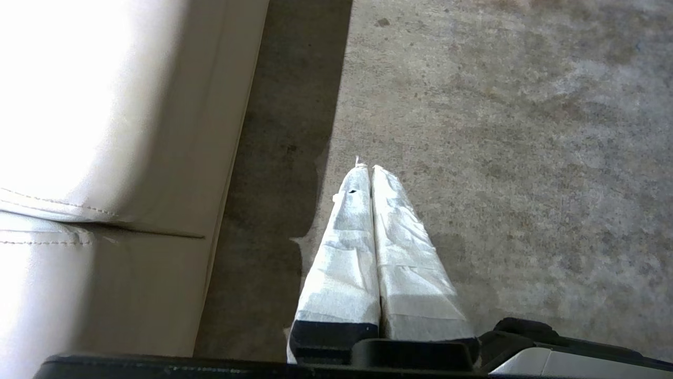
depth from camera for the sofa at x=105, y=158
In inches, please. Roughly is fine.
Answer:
9 inches
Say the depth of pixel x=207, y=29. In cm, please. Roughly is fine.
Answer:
29 centimeters
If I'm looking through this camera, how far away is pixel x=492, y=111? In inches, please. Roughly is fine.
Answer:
27 inches
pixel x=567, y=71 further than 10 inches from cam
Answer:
Yes
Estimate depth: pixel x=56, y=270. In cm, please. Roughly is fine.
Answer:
20 centimeters
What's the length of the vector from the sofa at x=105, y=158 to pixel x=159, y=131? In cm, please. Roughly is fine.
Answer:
4 centimeters
